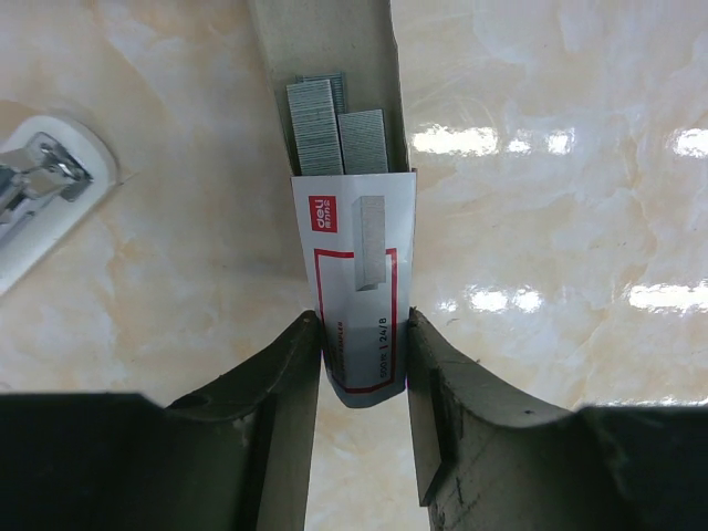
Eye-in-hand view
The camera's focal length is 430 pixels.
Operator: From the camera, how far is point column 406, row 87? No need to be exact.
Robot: Roughly 14 centimeters.
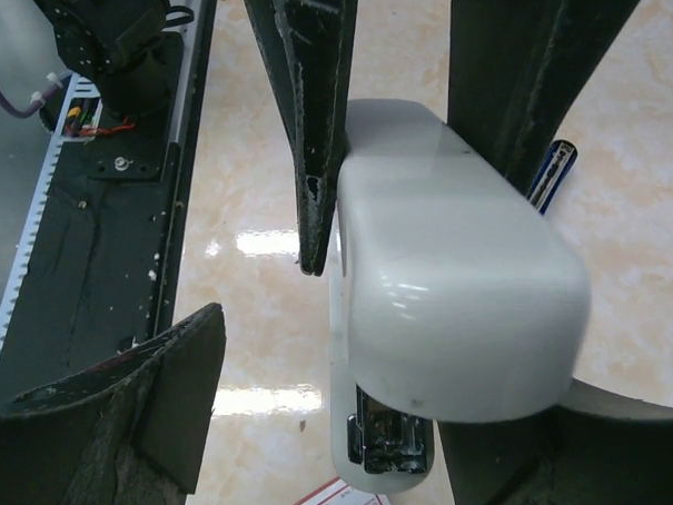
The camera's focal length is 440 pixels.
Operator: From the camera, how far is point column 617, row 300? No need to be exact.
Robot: Roughly 39 centimeters.
